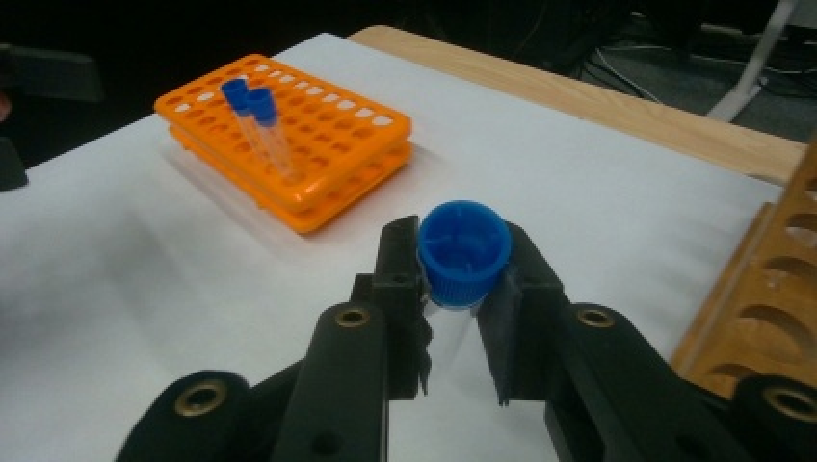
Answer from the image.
> With the gripper opened to 3 centimeters, will the blue cap at pixel <463, 245> fit between the fingers? (yes/no)
Yes
> The blue cap at pixel <463, 245> is how far from the blue-capped test tube at pixel <274, 143>?
Roughly 20.9 centimeters
